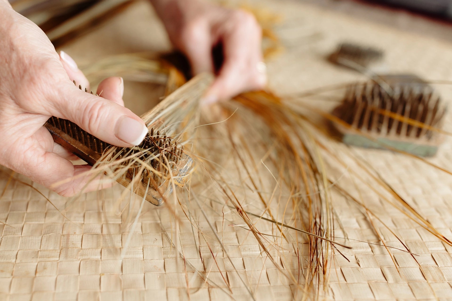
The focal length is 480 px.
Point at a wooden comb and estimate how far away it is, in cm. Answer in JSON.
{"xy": [142, 150], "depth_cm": 29.7}
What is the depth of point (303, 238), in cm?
32.3
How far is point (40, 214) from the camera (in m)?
0.321
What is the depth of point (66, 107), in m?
0.286
